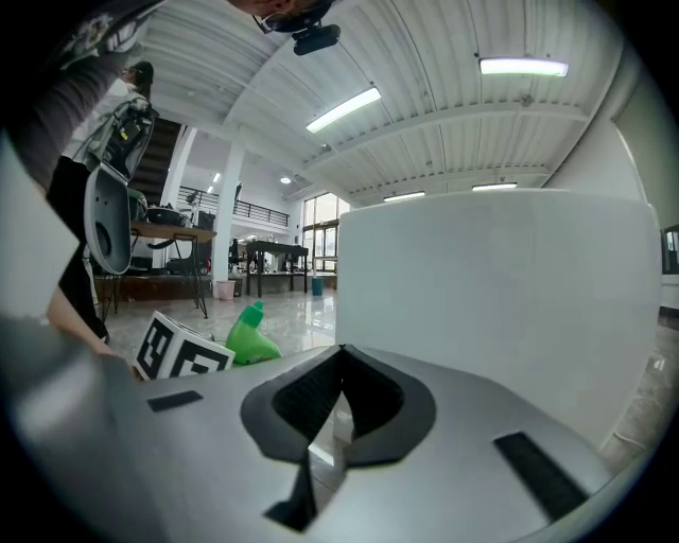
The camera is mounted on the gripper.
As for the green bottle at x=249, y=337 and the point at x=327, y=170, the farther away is the point at x=327, y=170.
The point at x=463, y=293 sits 0.2 metres from the camera.
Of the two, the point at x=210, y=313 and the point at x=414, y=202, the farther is the point at x=210, y=313.
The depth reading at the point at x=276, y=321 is 1.3 metres.
